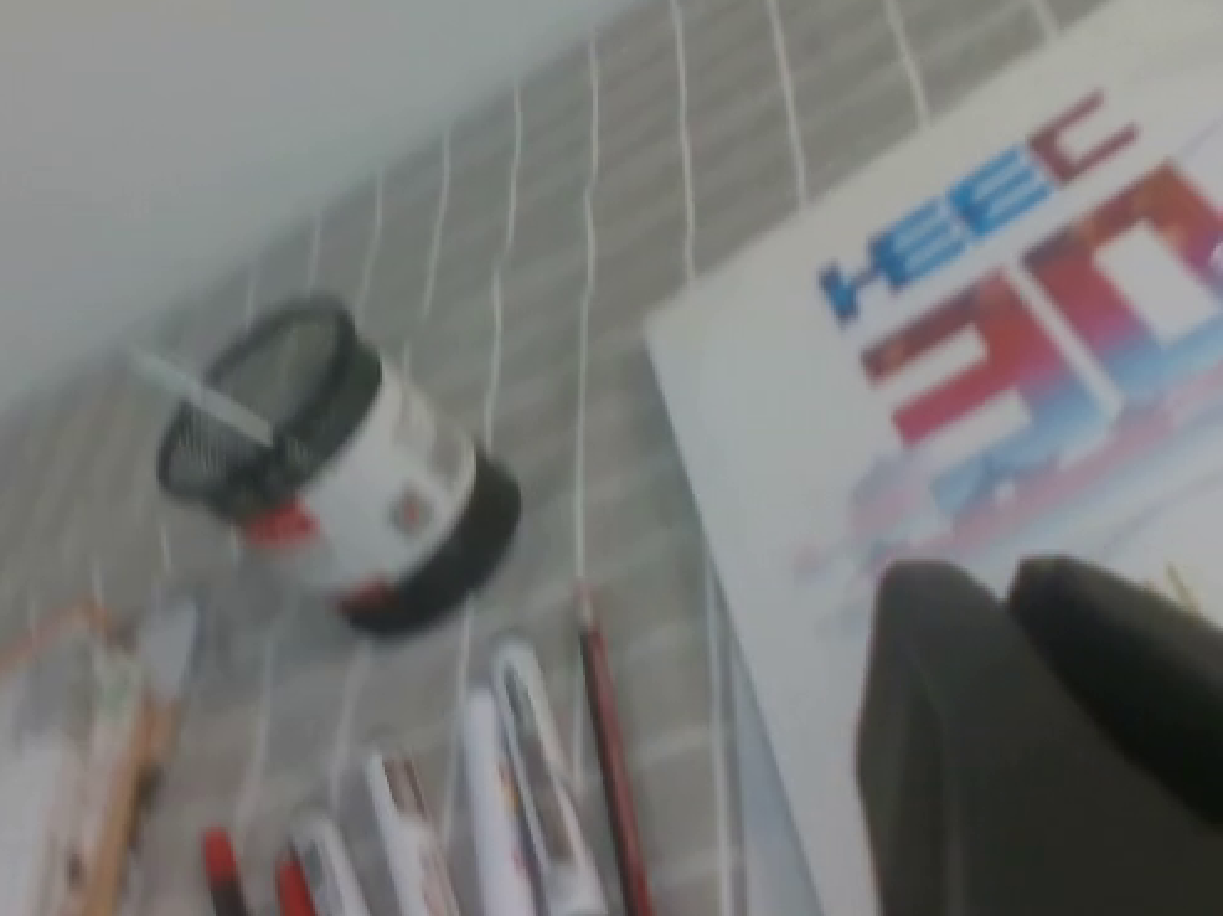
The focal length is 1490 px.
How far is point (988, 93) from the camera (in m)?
0.473
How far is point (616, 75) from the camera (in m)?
0.700
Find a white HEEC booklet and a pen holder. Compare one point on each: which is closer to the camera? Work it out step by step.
White HEEC booklet: pixel (976, 393), depth: about 39.4 cm
Pen holder: pixel (336, 460), depth: about 49.3 cm
Compare the depths: 39.4 < 49.3
Closer: white HEEC booklet
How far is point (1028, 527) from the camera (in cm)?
35.6
